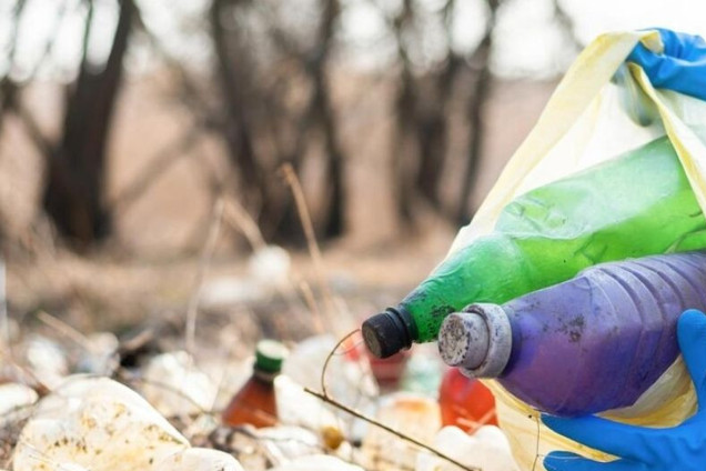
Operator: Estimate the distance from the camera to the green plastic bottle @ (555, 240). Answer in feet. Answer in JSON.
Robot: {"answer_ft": 4.3}
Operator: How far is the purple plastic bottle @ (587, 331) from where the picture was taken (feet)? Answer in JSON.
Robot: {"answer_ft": 4.0}
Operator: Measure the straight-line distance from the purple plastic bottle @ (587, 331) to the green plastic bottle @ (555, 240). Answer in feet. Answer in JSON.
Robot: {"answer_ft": 0.4}
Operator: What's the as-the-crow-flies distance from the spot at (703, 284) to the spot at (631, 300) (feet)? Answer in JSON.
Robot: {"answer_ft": 0.3}
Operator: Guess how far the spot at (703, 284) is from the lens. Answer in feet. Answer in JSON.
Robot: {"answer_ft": 4.3}
